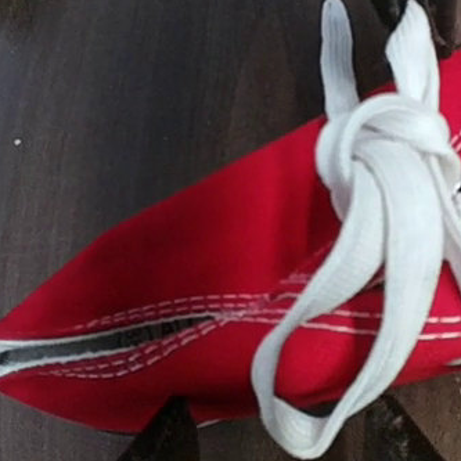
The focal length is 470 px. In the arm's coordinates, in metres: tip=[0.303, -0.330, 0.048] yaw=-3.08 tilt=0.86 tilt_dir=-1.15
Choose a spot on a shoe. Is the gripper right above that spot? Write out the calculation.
Shoe: at (350, 263)
Spot straight below the gripper: (329, 400)
Gap right in the image ≈ 0.023 m
Gap up in the image ≈ 0.030 m
Image right, in the arm's axes = (cos(yaw), sin(yaw)) = (cos(-3.08), sin(-3.08)) = (-0.998, -0.062)
Image up, in the arm's axes = (-sin(yaw), cos(yaw)) = (0.062, -0.998)
Move = gap right × image right + gap up × image up = 0.023 × (-0.998, -0.062) + 0.030 × (0.062, -0.998) = (-0.021, -0.031) m
Goal = tip + move = (0.303, -0.330) + (-0.021, -0.031) = (0.282, -0.361) m
Length of the move = √((-0.021)² + (-0.031)²) = 0.037 m
Lined up (within 0.02 m)? 0.037 ≥ 0.02, so no
